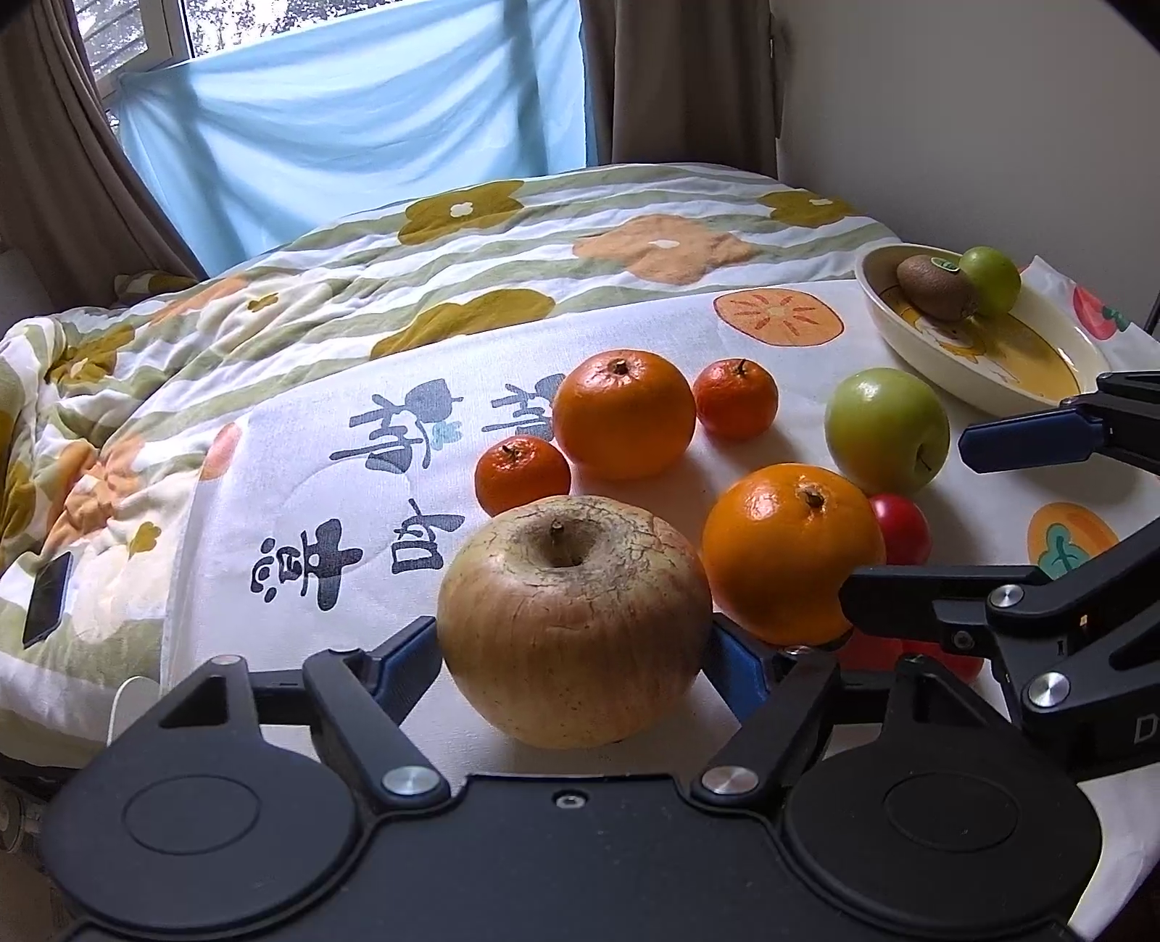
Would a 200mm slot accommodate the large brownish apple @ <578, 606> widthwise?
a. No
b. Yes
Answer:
b
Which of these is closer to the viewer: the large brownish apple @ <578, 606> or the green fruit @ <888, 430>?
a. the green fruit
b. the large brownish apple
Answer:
b
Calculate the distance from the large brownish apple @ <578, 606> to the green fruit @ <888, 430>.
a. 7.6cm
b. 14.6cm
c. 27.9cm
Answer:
b
